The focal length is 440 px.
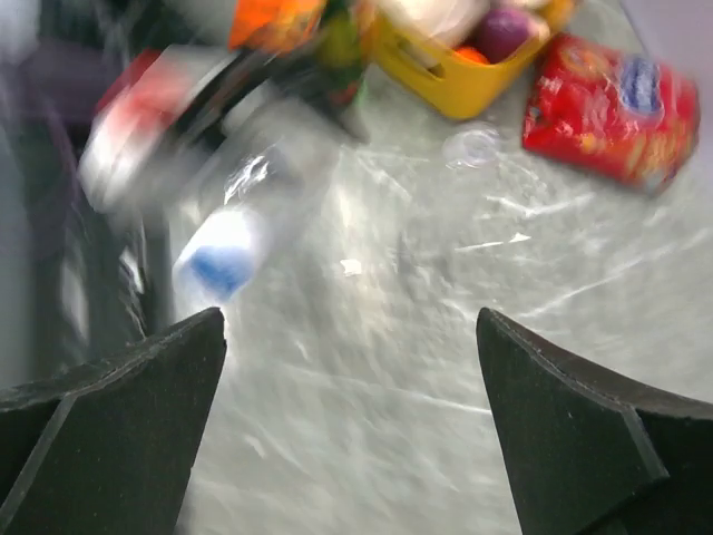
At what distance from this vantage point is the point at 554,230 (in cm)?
55.5

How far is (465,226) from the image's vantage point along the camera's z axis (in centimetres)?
54.6

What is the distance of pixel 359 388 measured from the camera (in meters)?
0.473

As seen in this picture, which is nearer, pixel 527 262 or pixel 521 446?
pixel 521 446

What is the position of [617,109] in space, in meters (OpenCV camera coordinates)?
(0.322, -0.198, 0.552)

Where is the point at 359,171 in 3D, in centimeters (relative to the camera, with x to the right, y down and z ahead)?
(-0.7, -12.0, 55.9)

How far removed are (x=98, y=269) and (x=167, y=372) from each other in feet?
1.505

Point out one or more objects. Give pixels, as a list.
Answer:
- blue cap (223,262)

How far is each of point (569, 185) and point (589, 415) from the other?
0.572 m

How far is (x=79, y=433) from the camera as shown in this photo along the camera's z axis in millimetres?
76

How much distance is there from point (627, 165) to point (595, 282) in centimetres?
15.2

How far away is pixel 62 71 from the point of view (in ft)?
1.679

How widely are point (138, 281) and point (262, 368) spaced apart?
174mm

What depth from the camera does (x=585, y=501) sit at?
75 mm

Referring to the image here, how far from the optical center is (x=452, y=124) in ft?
1.947

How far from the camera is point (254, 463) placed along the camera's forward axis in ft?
1.448

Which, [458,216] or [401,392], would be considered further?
[458,216]

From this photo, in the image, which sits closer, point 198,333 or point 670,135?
point 198,333
